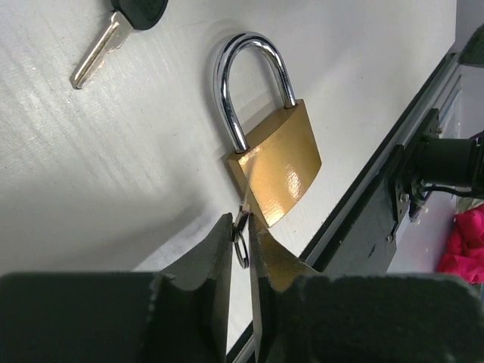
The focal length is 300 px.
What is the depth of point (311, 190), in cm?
23.1
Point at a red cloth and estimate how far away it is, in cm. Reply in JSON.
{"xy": [463, 259], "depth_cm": 67.2}
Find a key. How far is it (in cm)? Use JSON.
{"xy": [133, 14], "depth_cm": 10.7}
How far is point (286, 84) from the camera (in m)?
0.173
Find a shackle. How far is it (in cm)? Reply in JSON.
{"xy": [246, 39], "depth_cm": 14.7}
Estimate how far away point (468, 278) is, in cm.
68.1
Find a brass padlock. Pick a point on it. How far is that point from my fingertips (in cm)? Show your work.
Where the fingertips would meet: pixel (240, 220), depth ~ 14.9 cm
Brass padlock: pixel (280, 149), depth ~ 16.9 cm
Forward = object depth - fingertip depth = 16.9 - 14.9 = 2.0 cm
Right of the fingertips ~ 2.2 cm
Down from the fingertips ~ -3.8 cm
Straight-line distance = sqrt(forward**2 + right**2 + down**2) = sqrt(2.0**2 + 2.2**2 + (-3.8)**2) = 4.8 cm
